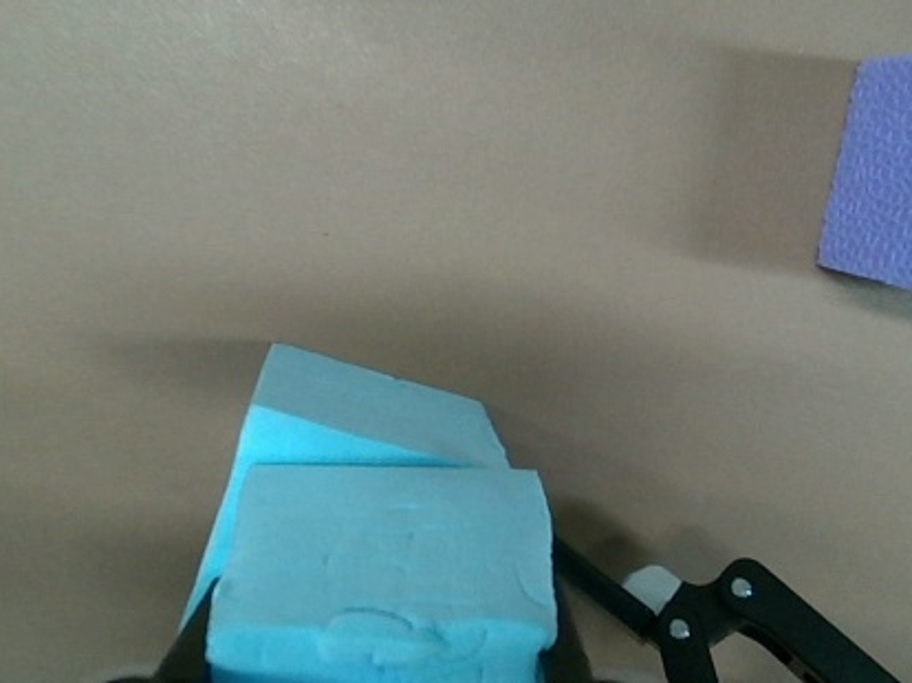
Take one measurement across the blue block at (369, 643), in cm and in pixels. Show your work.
Physical size ≈ 5.1 cm
Edge pixels: (208, 643), (551, 643)
Size in the image = 551 - 208 = 343 px
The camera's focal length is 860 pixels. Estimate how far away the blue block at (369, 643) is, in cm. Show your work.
Depth = focal length × physical size / size in the image = 860 × 5.1 / 343 = 12.8 cm
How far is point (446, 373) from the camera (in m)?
0.246
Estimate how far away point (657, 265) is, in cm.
24.6
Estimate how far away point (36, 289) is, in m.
0.230
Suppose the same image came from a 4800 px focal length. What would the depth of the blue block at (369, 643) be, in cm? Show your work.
Depth = focal length × physical size / size in the image = 4800 × 5.1 / 343 = 71.4 cm
